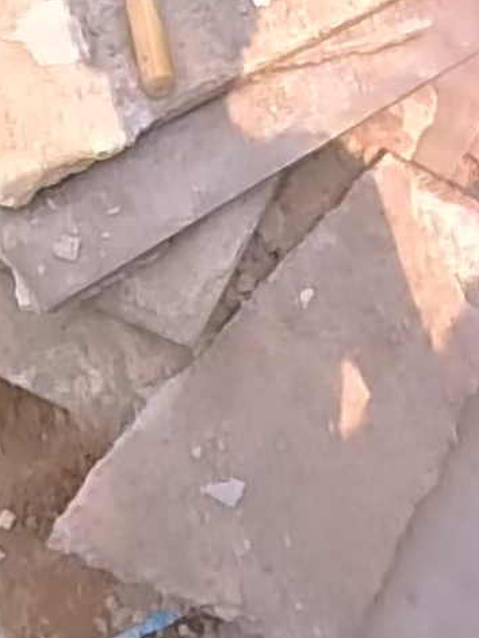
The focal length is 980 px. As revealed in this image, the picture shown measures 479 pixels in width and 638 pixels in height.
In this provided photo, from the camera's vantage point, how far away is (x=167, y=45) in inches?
38.08

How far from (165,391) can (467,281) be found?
1.311 feet

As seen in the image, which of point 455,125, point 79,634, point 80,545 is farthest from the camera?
point 455,125

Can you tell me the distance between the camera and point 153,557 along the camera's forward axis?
43.73 inches

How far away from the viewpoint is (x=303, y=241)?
1.161 metres

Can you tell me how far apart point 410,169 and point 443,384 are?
0.264 metres

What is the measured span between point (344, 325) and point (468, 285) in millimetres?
180

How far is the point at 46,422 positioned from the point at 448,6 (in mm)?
707

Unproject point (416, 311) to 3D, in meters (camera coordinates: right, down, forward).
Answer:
(0.209, -0.009, 1.163)

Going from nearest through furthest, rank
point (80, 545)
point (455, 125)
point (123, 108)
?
point (123, 108) → point (80, 545) → point (455, 125)

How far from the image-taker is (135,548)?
110.1 centimetres

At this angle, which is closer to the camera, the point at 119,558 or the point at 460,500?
the point at 119,558

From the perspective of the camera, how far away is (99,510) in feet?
3.534

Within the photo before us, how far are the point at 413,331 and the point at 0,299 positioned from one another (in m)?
0.485

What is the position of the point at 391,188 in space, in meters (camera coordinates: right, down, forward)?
(0.182, -0.156, 1.165)

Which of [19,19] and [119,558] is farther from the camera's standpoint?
[119,558]

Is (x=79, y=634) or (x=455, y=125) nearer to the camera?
(x=79, y=634)

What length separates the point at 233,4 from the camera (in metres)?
1.026

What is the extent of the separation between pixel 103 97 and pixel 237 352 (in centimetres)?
34.2

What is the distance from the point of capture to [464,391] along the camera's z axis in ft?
3.969

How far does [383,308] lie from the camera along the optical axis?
1154 mm

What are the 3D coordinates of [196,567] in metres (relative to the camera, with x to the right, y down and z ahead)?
(-0.049, 0.283, 1.126)

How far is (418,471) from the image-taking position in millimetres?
1200
